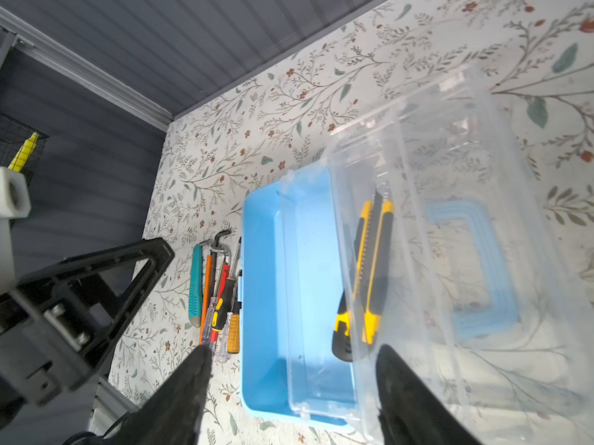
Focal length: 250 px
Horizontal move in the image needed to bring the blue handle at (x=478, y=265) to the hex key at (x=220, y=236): left.
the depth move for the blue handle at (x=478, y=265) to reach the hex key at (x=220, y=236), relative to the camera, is farther
